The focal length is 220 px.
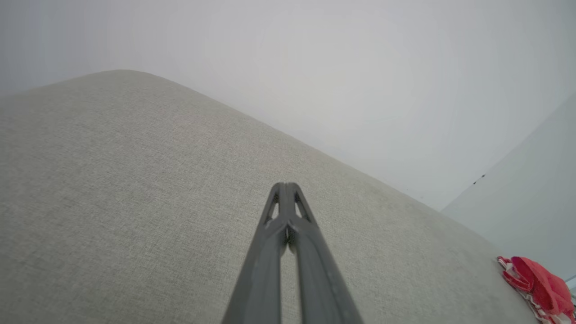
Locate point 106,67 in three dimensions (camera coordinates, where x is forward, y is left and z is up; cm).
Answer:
(57.5, 48.9, 23.1)

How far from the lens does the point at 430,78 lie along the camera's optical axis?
568 millimetres

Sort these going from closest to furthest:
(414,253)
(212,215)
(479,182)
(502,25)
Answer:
(212,215)
(414,253)
(502,25)
(479,182)

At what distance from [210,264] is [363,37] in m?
0.56

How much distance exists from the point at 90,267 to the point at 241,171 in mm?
174

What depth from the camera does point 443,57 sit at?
53.7 centimetres

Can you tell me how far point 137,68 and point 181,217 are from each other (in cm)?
55.9

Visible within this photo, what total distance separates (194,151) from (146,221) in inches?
4.41

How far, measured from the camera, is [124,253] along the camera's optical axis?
168mm

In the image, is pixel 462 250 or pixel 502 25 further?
pixel 502 25

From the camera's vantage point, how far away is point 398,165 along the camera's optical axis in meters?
0.72

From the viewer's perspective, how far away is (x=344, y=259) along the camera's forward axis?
9.73 inches

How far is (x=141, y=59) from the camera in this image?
1.866 feet

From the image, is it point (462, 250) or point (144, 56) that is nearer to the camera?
point (462, 250)

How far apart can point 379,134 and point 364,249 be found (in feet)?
1.54

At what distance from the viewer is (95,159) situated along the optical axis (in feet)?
0.71

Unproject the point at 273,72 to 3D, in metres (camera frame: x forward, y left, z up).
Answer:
(0.578, 0.037, 0.212)

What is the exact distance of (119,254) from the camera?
16.6cm

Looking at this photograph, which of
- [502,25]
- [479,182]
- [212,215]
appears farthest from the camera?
[479,182]

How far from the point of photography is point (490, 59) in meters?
0.53

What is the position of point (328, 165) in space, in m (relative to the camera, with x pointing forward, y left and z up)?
(0.403, -0.074, -0.022)

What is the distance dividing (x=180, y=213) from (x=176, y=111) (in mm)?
206
